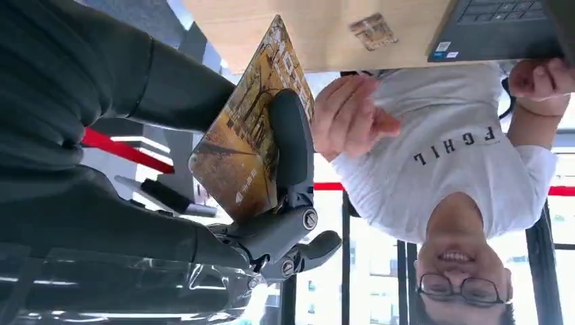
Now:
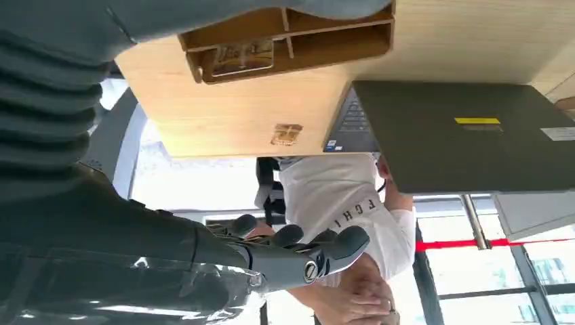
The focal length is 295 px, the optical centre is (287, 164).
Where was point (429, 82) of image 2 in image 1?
out of view
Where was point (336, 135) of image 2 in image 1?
[452, 33]
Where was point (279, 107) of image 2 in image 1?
out of view
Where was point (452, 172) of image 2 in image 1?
out of view
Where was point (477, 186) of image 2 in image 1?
out of view
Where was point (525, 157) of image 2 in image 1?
out of view
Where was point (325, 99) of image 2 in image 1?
out of view
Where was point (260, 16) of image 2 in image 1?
out of view
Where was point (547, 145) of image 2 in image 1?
out of view
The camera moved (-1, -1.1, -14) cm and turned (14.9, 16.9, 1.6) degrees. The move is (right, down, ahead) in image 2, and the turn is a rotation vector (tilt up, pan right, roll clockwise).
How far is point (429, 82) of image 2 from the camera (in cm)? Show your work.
In image 1: out of view, so can't triangulate
Estimated depth: about 53.2 cm
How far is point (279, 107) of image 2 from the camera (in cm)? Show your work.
In image 1: out of view, so can't triangulate
Estimated depth: about 57.5 cm
